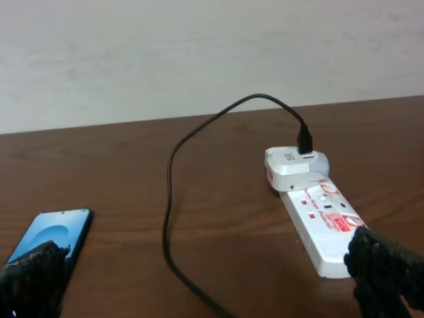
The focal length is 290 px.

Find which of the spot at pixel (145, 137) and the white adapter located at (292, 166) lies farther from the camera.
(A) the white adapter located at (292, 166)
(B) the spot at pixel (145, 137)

B

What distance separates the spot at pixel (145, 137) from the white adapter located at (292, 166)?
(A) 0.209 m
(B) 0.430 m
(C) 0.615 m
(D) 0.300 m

D

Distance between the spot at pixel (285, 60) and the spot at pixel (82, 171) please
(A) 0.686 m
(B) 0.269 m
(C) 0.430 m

C

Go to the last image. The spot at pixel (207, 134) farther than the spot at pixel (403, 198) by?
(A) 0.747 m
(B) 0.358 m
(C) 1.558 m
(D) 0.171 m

D

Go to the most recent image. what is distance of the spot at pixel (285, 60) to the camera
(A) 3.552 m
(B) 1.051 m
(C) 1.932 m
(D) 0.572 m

D

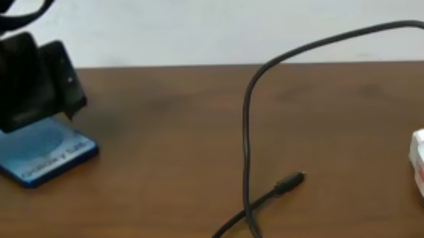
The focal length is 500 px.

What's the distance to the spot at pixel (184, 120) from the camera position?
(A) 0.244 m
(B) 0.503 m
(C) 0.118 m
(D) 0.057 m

B

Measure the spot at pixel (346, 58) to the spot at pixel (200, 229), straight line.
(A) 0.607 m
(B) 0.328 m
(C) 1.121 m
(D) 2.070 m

B

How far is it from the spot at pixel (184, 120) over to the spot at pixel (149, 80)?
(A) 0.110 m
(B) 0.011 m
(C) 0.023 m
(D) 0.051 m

A

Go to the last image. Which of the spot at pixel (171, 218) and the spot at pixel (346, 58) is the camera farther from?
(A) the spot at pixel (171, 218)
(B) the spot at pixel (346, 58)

B

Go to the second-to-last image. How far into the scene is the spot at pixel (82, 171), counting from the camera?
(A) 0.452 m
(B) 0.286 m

A

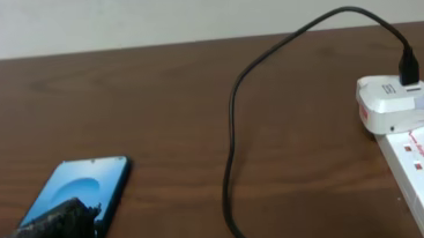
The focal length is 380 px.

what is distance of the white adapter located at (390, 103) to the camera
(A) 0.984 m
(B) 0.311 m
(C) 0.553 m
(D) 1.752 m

B

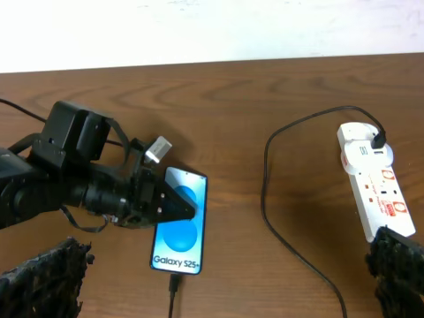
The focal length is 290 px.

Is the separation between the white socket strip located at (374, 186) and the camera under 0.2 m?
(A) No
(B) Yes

A

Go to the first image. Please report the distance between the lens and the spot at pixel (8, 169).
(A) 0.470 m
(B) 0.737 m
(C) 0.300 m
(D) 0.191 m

A

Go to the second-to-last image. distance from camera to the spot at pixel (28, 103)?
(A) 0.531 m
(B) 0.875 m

A

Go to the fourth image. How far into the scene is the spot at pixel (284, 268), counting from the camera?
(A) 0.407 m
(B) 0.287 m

A

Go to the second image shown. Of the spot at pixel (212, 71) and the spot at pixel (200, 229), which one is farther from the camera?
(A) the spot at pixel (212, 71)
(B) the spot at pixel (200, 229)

A

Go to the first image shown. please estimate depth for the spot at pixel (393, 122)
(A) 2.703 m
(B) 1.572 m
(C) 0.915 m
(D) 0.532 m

D

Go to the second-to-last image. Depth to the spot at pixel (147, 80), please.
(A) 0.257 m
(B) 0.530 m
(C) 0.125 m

B

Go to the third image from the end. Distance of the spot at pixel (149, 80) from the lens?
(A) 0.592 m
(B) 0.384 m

A

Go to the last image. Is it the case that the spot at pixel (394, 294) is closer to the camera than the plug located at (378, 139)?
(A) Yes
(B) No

A

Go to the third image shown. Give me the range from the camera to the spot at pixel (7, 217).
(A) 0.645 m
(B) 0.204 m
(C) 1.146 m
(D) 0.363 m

D

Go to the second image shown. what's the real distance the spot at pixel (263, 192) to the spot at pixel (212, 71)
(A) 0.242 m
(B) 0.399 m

A

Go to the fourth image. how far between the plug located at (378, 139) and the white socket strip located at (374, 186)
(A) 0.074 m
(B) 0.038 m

A

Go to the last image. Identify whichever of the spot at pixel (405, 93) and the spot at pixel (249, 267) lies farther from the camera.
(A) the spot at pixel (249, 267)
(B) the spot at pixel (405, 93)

B

